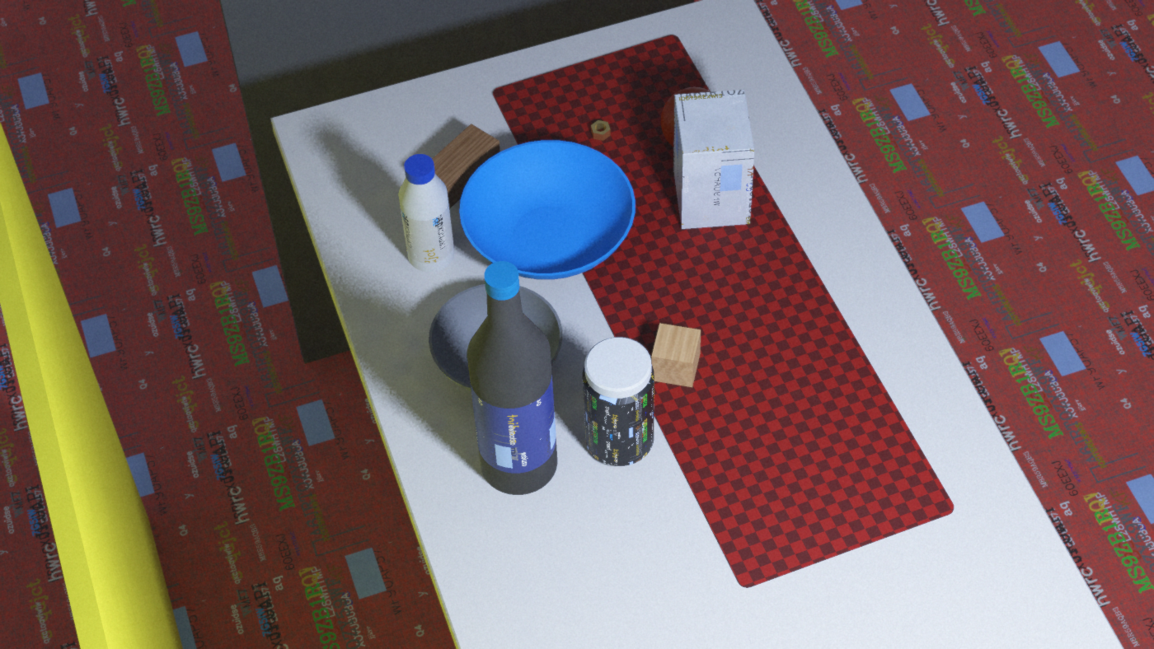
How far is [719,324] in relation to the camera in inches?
84.24

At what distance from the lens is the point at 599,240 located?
2.20 meters

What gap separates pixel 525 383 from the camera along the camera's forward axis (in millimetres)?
1880

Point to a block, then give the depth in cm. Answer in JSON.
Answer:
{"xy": [463, 160], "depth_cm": 223.7}

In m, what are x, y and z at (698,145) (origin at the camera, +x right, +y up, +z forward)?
(0.124, 0.182, 2.124)

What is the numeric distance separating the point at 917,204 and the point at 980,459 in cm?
117.1

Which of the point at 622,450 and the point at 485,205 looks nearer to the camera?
the point at 622,450

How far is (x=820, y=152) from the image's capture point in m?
2.28

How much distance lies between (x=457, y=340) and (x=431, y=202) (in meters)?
0.14

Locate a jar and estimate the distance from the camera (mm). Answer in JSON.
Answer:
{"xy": [618, 401], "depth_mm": 1950}

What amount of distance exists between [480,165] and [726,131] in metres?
0.28

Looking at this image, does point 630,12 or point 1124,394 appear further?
point 1124,394

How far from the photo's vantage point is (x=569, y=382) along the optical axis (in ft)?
6.90

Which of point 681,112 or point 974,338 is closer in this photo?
point 681,112

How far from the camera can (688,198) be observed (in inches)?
85.59

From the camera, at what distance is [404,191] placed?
2112 millimetres

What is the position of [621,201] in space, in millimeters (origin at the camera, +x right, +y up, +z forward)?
(47, 130, 2199)

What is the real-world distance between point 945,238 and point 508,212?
1.09m

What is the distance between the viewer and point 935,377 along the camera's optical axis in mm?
2095
